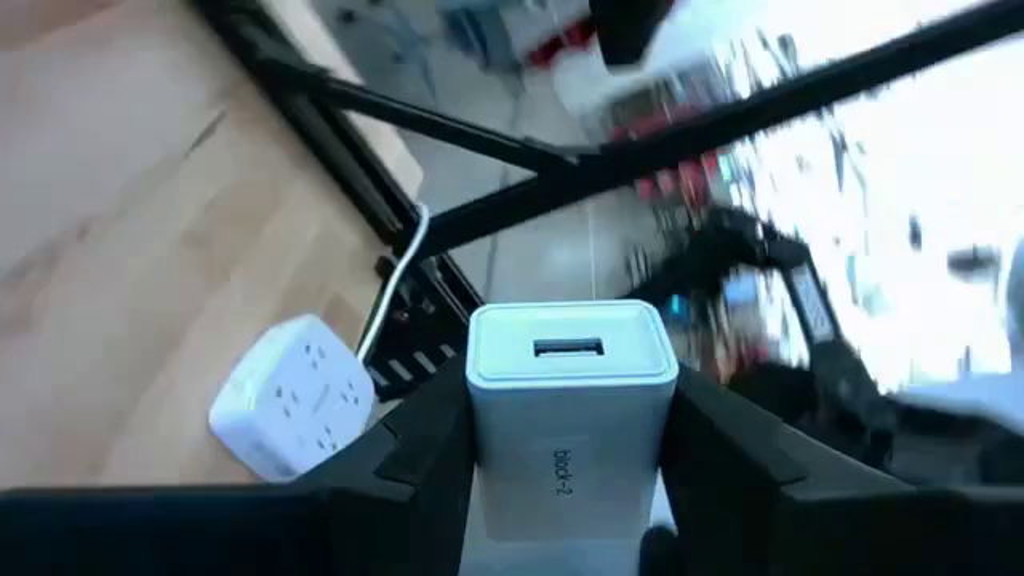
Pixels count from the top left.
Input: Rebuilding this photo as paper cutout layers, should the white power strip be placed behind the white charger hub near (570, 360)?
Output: Yes.
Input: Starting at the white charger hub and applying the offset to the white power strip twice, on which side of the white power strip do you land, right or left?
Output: Left.
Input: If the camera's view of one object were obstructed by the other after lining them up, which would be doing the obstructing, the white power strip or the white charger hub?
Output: The white charger hub.
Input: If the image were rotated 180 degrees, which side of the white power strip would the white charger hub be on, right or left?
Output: Left.
